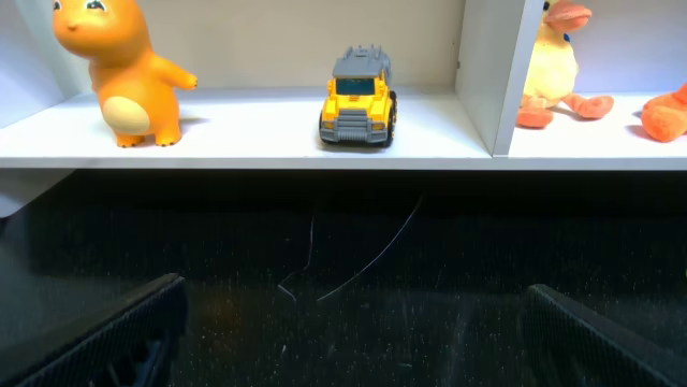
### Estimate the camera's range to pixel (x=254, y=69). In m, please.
0.459 metres

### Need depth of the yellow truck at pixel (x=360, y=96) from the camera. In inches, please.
11.2 inches

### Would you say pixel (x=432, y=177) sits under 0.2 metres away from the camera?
No

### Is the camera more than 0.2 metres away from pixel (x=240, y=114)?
Yes

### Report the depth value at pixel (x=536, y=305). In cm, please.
9.2 centimetres

